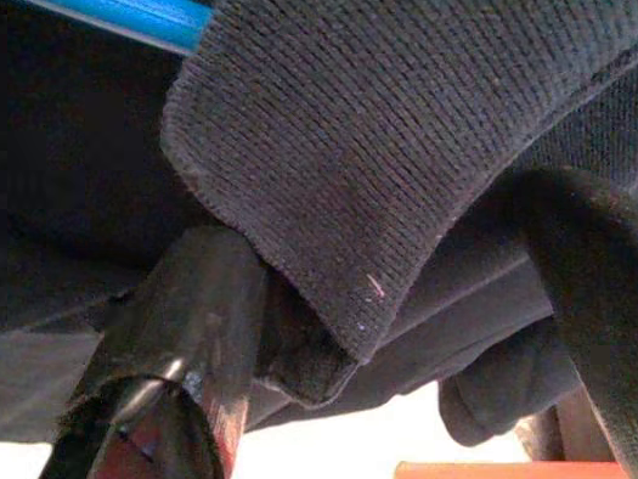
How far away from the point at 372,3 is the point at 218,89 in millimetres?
25

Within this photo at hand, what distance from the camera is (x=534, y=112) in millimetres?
71

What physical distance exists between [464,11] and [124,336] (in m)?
0.06

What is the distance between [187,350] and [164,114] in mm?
36

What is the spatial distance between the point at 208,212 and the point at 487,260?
0.193ft

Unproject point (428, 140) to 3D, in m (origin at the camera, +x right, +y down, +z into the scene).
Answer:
(0.016, -0.015, 0.072)

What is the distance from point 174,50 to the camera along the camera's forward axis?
0.07m

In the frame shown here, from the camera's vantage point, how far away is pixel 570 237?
0.08m

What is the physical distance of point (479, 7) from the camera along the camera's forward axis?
0.204ft

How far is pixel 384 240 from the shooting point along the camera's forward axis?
3.08 inches

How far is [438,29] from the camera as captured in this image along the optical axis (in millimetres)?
64

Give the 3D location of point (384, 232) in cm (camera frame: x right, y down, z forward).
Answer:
(1.0, -0.1, 7.7)

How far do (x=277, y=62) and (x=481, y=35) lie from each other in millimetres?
28

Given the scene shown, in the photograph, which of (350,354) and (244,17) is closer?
(244,17)

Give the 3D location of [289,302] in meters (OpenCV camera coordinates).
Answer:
(-0.006, 0.012, 0.098)

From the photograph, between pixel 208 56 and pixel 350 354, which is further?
pixel 350 354

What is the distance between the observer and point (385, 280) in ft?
0.27

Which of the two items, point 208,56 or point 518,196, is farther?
point 518,196

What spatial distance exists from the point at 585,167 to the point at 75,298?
10.3cm

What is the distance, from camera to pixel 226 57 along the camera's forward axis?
69 millimetres

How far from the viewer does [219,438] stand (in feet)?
0.21
